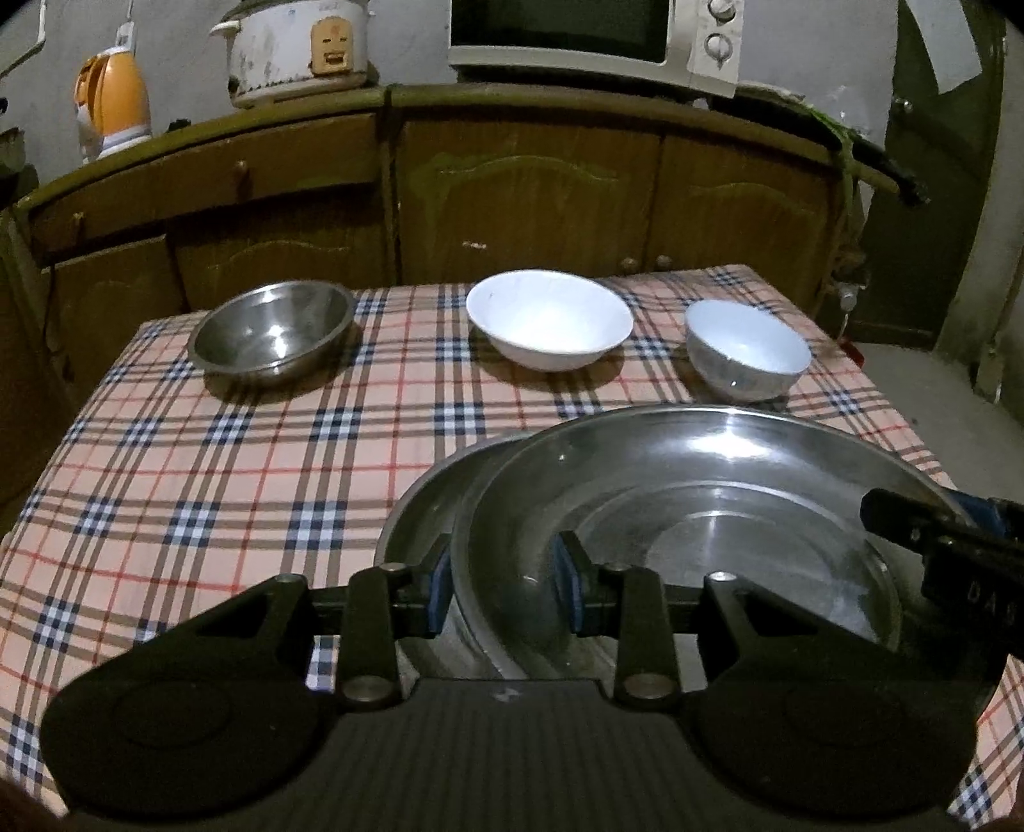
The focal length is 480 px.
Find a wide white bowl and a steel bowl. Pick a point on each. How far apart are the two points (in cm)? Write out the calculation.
Wide white bowl: pixel (549, 322), depth ≈ 48.1 cm
Steel bowl: pixel (275, 333), depth ≈ 45.3 cm
Gap across the image ≈ 28.7 cm
Depth gap = 48.1 - 45.3 = 2.8 cm
Straight-line distance = √(gap across the image² + depth gap²) = √(28.7² + 2.8²) = 28.8 cm
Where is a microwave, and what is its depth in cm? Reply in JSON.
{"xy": [663, 41], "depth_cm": 52.6}
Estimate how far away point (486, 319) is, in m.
0.442
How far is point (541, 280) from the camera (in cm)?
48.2
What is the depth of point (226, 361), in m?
0.414
